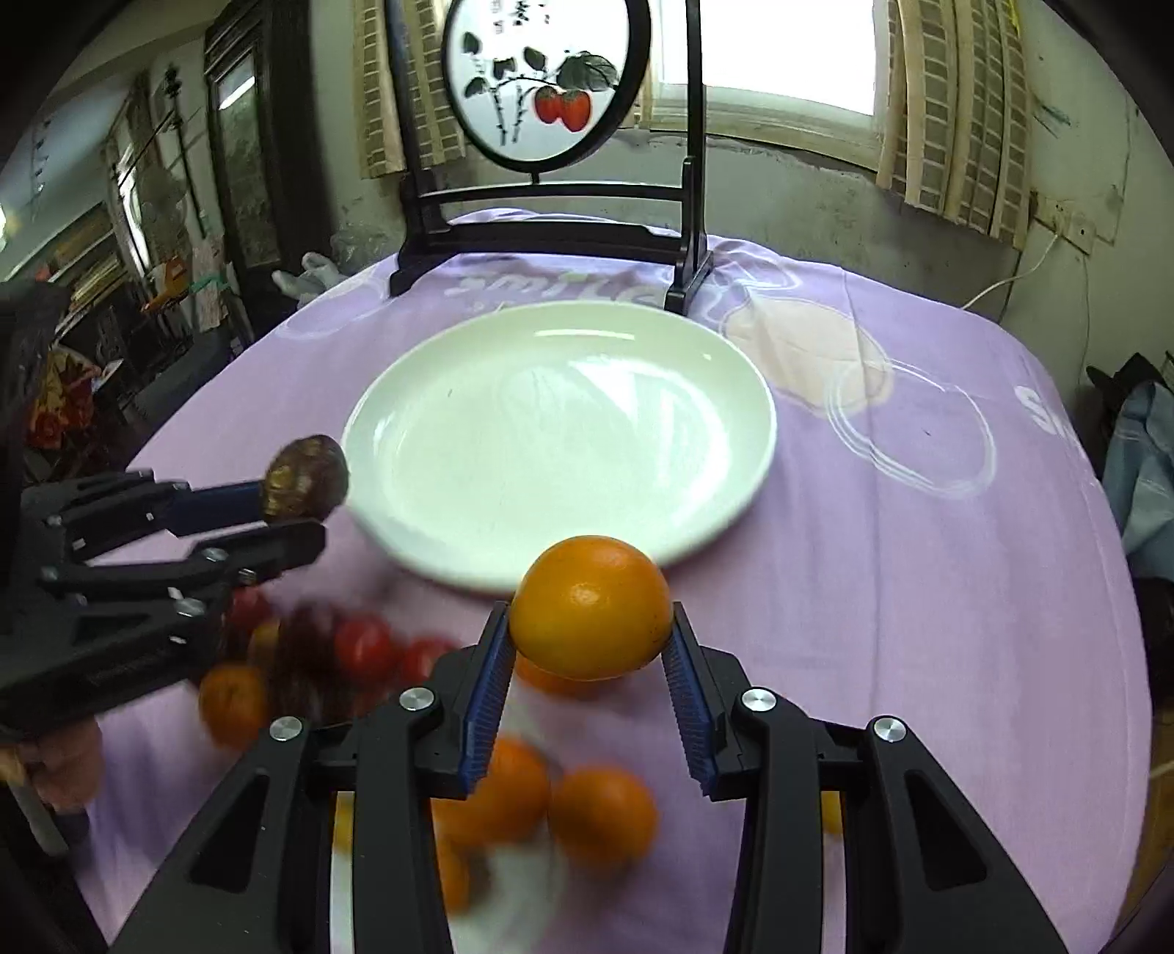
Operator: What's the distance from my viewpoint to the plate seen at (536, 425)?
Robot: 27.8 centimeters
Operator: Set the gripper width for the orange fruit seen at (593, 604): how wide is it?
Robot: 3.9 centimeters
